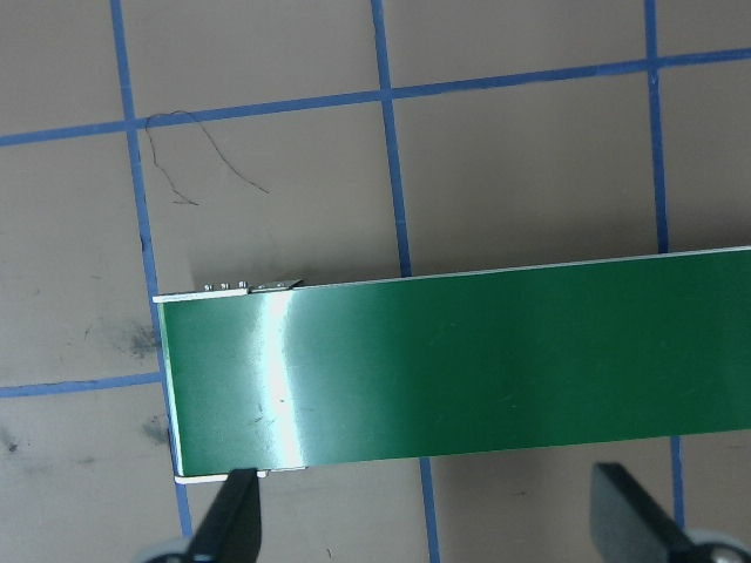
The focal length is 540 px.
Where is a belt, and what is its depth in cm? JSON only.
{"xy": [471, 364], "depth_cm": 44.7}
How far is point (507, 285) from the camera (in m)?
0.441
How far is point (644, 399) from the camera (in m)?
0.446
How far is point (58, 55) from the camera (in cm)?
50.3
